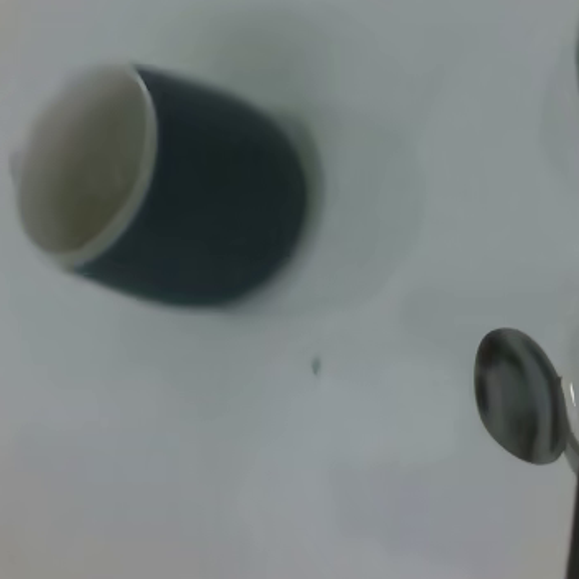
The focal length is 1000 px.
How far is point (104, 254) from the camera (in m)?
0.345
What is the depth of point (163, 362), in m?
0.439
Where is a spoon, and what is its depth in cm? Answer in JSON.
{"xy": [518, 395], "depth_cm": 19.9}
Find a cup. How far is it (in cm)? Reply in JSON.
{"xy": [160, 189], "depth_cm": 33.6}
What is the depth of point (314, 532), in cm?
37.1
